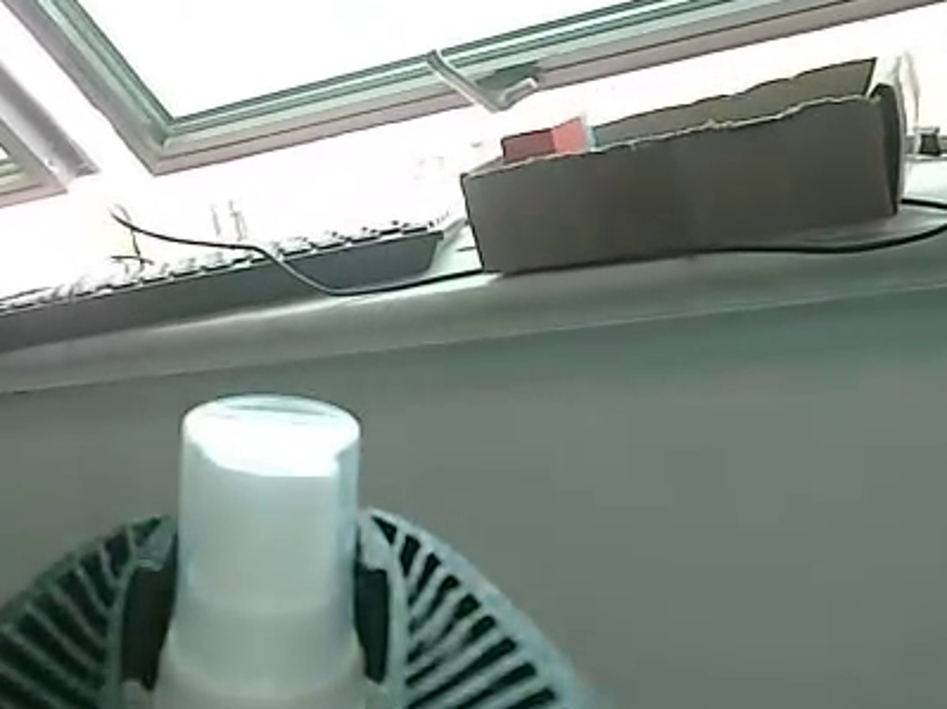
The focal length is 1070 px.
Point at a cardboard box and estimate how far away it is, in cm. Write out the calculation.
Pixel: (791, 157)
Endpoints: (471, 219), (902, 133)
Apparent size = √((902 − 471)² + (219 − 133)²) = 439 px
Physical size ≈ 18.0 cm
Depth = focal length × physical size / apparent size = 1070 × 18.0 / 439 = 43.9 cm
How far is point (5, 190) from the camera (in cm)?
121.8
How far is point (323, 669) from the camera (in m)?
0.12
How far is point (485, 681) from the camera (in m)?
0.10
